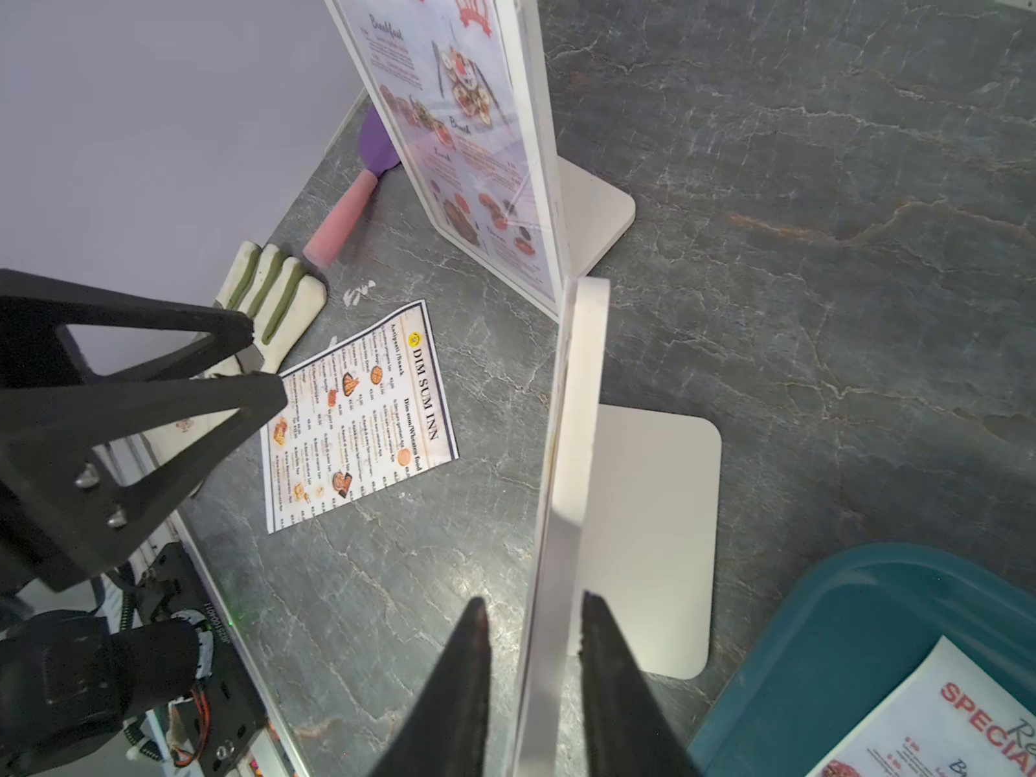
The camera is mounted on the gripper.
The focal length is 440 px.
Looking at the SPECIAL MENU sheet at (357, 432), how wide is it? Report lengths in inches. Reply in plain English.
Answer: The width across the SPECIAL MENU sheet at (357, 432) works out to 5.5 inches.
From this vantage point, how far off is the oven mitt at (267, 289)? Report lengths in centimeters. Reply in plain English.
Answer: The oven mitt at (267, 289) sits 45.4 centimeters from the camera.
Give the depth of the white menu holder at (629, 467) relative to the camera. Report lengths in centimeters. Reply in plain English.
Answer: The white menu holder at (629, 467) has a depth from the camera of 29.8 centimeters.
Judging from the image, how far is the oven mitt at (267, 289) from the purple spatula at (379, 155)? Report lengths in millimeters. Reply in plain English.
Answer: In the real scene, the oven mitt at (267, 289) and the purple spatula at (379, 155) are separated by 175 millimeters, point to point.
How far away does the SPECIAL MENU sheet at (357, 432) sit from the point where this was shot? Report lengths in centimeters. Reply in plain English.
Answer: The SPECIAL MENU sheet at (357, 432) appears at a camera distance of 38.5 centimeters.
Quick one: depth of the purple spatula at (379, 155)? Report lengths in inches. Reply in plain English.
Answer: The camera is separated from the purple spatula at (379, 155) by 17.2 inches.
